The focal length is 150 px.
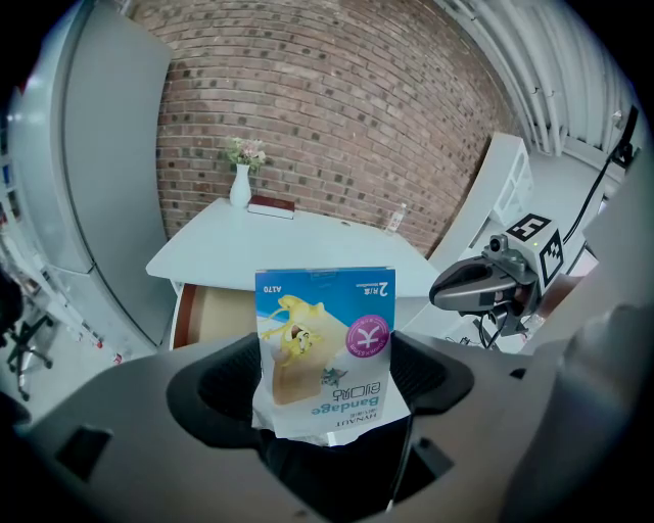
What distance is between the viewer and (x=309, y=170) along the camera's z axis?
80.0 centimetres

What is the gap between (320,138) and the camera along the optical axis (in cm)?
70.5

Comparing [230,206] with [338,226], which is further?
[338,226]

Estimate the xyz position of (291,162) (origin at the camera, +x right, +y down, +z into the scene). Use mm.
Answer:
(-197, -530, 755)

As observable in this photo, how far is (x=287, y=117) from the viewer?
606 mm

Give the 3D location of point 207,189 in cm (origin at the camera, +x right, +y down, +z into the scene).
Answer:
(-68.7, -40.3, 71.2)

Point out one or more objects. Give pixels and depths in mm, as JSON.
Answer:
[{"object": "bandage pack", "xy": [325, 347], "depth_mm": 77}]

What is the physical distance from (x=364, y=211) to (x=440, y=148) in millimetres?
776

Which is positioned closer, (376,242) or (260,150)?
(260,150)

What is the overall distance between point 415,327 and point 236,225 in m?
1.807

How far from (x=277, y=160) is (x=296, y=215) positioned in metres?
0.319

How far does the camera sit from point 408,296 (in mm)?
560

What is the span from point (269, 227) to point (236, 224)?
0.140 meters

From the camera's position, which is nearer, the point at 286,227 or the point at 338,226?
the point at 286,227

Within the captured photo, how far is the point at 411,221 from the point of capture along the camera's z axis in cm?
118.7

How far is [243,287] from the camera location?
372mm

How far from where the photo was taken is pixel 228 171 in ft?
2.265

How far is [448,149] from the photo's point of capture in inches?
33.21
